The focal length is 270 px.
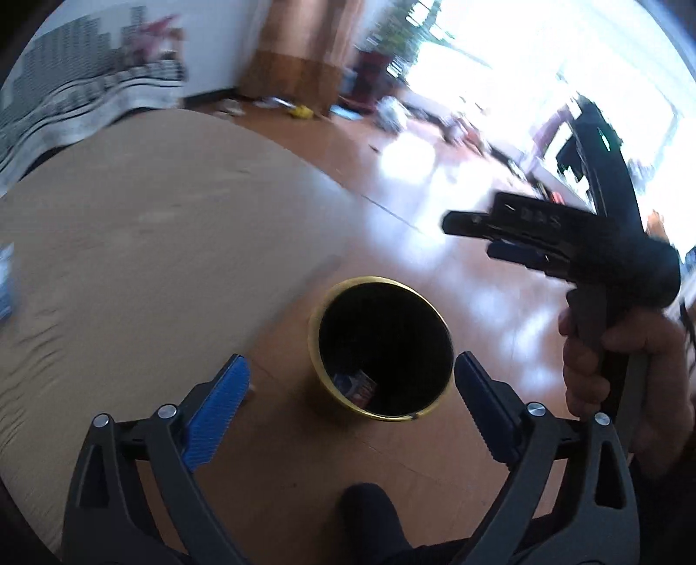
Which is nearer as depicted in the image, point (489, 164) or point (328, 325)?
point (328, 325)

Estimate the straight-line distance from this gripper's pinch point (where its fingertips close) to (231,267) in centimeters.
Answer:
11.5

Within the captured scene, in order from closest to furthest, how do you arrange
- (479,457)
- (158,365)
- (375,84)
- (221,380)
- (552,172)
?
(221,380), (158,365), (479,457), (375,84), (552,172)

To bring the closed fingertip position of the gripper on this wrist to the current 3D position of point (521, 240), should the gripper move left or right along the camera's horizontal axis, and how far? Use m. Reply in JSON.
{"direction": "right", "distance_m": 0.100}

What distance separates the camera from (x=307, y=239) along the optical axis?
229 millimetres

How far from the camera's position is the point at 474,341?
2.590 ft

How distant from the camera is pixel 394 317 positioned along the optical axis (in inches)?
20.82

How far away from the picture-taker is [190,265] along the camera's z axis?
0.590 ft

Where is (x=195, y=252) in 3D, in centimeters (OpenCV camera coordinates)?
(-12.2, -2.3, 18.8)

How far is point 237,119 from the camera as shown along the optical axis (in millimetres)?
1383

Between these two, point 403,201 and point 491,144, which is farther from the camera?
point 491,144

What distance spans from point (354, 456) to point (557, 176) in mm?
3288

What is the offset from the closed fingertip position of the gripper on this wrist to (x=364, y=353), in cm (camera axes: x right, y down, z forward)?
(3.7, 13.2, 47.8)

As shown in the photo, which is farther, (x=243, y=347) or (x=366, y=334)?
(x=366, y=334)

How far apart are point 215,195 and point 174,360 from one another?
0.17 m

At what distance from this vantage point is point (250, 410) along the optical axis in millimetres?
502

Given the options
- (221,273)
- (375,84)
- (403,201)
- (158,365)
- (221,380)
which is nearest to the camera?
(221,380)

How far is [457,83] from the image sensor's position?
213.7 centimetres

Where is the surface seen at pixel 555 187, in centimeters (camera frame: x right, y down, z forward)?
(239.6, -108.3, 226.8)

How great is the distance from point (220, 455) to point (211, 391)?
521 millimetres

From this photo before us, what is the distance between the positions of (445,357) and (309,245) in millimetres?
322

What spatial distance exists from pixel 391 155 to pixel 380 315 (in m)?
1.30

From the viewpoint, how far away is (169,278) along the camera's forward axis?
16.7cm

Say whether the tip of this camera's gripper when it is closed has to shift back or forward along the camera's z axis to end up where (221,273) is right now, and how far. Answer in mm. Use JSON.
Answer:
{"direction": "forward", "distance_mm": 53}

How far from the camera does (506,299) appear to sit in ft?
3.19

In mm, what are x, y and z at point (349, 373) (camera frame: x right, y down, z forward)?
(2, 209, 587)

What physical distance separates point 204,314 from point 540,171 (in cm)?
339.0
